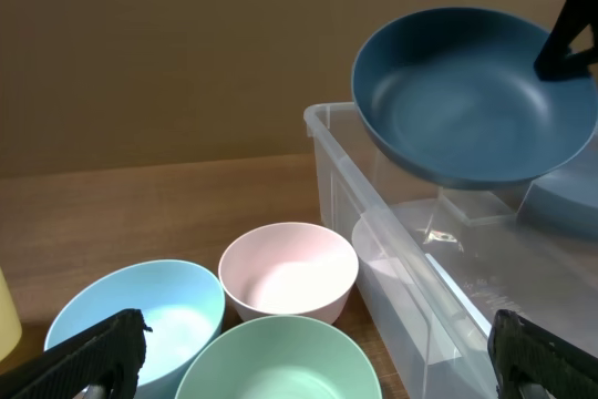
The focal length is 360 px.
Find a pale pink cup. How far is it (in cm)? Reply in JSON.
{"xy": [288, 269], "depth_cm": 35.7}
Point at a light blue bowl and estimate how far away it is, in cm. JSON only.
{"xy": [169, 288], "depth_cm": 31.3}
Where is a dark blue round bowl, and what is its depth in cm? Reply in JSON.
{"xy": [477, 126], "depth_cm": 32.9}
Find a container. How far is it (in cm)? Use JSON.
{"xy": [465, 255], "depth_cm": 38.8}
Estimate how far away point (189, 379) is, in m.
0.217
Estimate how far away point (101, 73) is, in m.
0.501
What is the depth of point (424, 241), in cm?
40.9
